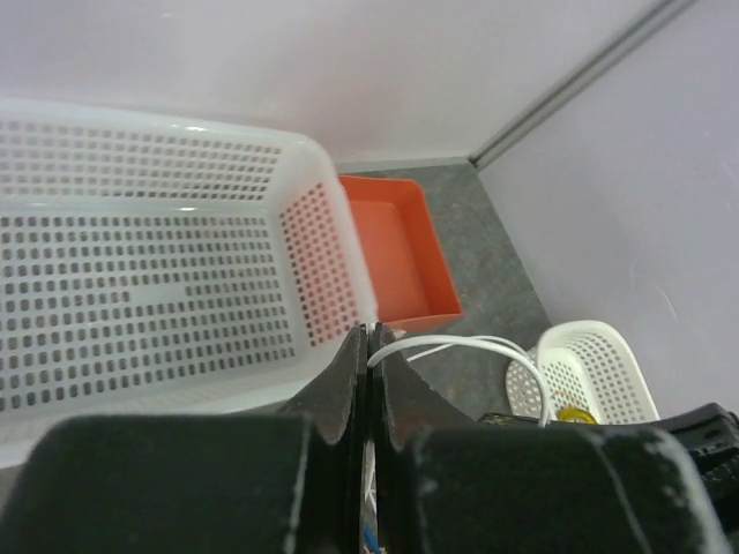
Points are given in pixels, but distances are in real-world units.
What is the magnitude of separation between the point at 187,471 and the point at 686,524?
0.03 metres

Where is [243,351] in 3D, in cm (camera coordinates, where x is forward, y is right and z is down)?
(45.9, -13.5, 7.4)

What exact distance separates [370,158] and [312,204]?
0.728 feet

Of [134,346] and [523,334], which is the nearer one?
[134,346]

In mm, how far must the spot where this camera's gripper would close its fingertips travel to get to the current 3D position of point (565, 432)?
118

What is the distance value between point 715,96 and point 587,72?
0.554 feet

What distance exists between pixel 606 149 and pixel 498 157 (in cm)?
19.3

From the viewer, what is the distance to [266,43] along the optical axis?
0.40m

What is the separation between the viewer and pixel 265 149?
46.6 cm

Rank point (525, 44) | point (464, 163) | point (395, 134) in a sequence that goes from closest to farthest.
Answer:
point (525, 44) → point (395, 134) → point (464, 163)

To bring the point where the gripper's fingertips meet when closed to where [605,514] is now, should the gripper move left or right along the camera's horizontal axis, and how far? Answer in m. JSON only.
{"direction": "right", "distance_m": 0.017}

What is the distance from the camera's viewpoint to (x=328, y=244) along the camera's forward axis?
0.48 metres

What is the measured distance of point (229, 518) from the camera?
0.096 feet

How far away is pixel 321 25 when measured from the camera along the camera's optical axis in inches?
15.85

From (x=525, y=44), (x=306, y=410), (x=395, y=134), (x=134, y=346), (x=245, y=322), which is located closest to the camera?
(x=306, y=410)

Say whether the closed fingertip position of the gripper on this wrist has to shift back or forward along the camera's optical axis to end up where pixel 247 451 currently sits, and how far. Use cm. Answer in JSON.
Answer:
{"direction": "back", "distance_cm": 11.7}

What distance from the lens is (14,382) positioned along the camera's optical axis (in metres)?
0.36

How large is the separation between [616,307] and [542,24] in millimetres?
438

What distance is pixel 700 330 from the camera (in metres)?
0.64

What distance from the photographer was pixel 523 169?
0.79 meters

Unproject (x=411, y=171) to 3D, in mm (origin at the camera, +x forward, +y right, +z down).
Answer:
(718, 57, -170)

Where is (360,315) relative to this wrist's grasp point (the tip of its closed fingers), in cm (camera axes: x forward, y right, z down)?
(29.4, -1.3, 1.8)

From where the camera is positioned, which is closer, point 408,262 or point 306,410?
point 306,410

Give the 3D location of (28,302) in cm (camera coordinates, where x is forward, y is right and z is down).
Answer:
(38.5, -29.9, 2.1)

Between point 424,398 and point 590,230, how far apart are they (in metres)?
0.73

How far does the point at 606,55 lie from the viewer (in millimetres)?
639

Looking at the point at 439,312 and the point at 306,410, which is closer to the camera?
the point at 306,410
